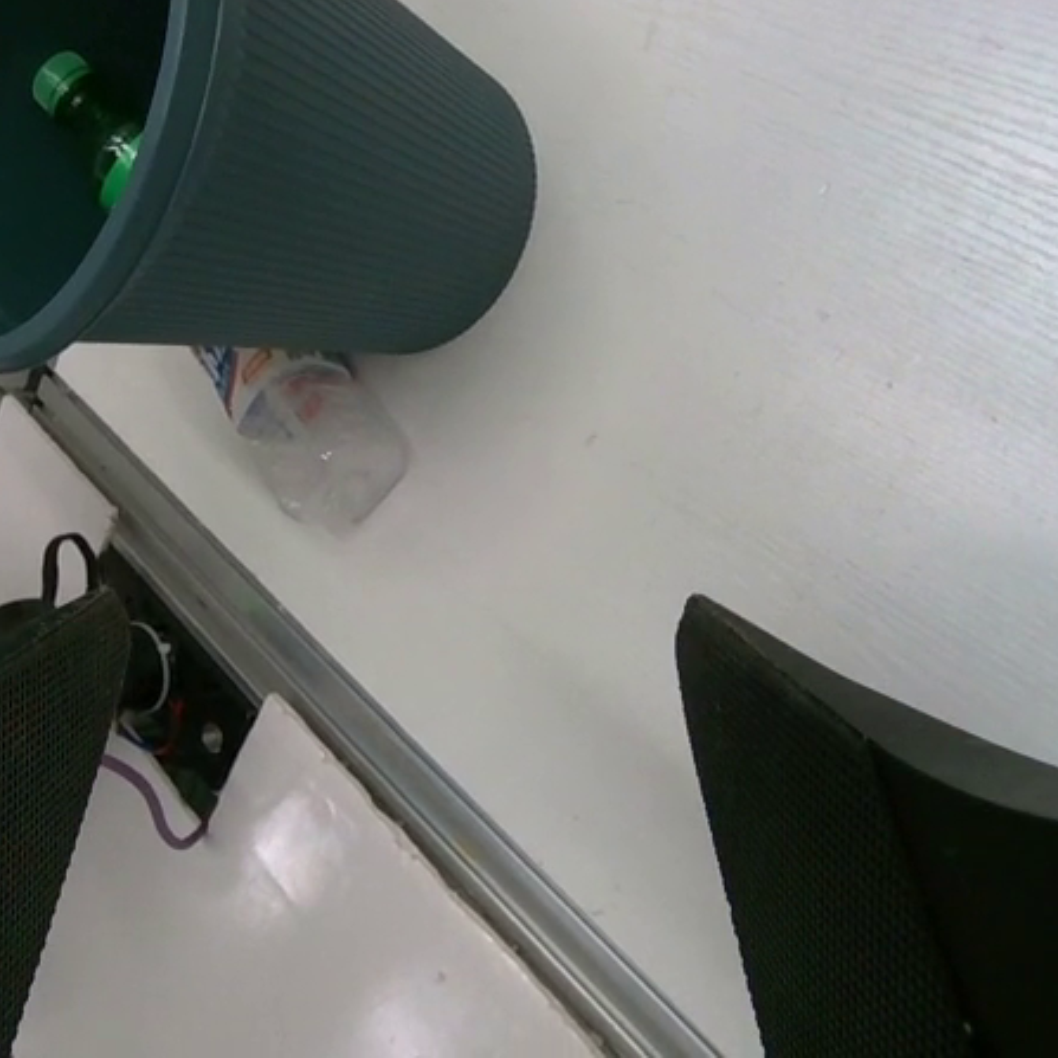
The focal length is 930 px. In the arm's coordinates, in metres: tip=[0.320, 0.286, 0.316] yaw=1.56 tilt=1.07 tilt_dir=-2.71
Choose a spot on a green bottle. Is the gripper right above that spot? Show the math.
Green bottle: at (67, 88)
Going straight down, the gripper lands at: (860, 562)
Error right in the picture ≈ -0.294 m
Error up in the picture ≈ 0.214 m
Picture right, in the arm's axes = (cos(yaw), sin(yaw)) = (cos(1.56), sin(1.56)) = (0.011, 1.000)
Picture up, in the arm's axes = (-sin(yaw), cos(yaw)) = (-1.000, 0.011)
Move = error right · picture right + error up · picture up = -0.294 · (0.011, 1.000) + 0.214 · (-1.000, 0.011) = (-0.217, -0.292) m
Target = tip + move = (0.320, 0.286) + (-0.217, -0.292) = (0.103, -0.006) m
Distance to move = √((-0.217)² + (-0.292)²) = 0.364 m
Lined up (within 0.02 m)? 0.364 ≥ 0.02, so no
